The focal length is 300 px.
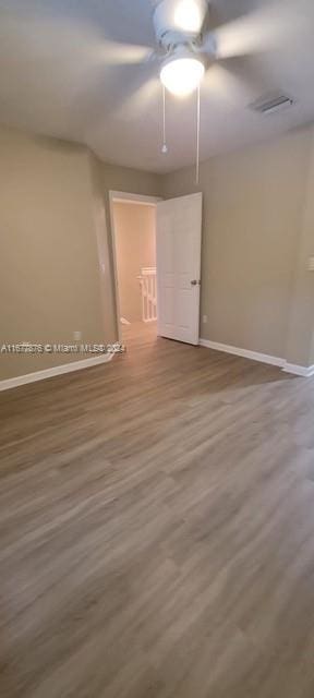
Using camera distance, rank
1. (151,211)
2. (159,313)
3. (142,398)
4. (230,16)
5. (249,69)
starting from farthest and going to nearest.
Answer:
1. (151,211)
2. (159,313)
3. (142,398)
4. (249,69)
5. (230,16)

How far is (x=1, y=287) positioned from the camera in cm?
298

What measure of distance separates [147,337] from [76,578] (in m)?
3.95

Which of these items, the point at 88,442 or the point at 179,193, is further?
the point at 179,193

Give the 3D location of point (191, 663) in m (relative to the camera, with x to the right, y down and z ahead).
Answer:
(0.12, 1.07, 1.01)

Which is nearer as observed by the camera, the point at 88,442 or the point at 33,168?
the point at 88,442

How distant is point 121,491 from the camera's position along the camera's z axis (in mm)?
1764

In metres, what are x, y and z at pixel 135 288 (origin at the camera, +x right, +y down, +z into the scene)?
(-0.43, -1.23, 6.06)

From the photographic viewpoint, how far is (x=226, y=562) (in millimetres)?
1347

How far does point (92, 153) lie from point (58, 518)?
3.67 m

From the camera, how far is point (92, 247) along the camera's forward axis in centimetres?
356

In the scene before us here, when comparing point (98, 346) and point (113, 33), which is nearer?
point (113, 33)

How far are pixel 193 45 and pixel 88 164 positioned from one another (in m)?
1.95

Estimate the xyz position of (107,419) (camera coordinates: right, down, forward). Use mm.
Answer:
(-426, 604, 2559)

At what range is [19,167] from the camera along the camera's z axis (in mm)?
2887

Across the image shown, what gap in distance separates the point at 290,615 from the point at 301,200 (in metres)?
3.41

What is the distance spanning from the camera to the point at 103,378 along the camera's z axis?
11.2 feet

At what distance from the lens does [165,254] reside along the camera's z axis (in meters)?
4.60

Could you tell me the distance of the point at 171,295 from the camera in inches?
184

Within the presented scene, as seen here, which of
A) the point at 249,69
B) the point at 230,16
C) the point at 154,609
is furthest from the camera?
the point at 249,69

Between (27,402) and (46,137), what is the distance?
264cm

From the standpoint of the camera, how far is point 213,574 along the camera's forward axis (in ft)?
4.25

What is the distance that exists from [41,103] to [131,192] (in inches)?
78.4
